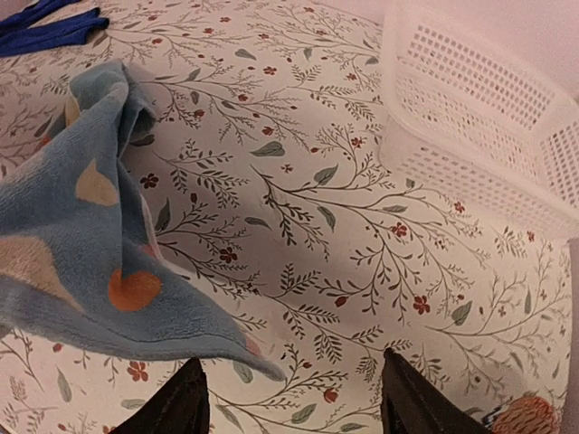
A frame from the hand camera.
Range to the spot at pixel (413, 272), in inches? around 10.7 in
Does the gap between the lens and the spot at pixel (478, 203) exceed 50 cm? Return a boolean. false
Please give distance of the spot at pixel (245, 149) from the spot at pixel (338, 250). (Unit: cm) around 13.2 cm
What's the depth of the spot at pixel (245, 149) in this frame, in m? around 0.298 m
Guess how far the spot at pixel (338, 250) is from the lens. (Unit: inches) around 10.6 in
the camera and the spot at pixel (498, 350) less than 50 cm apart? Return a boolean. true
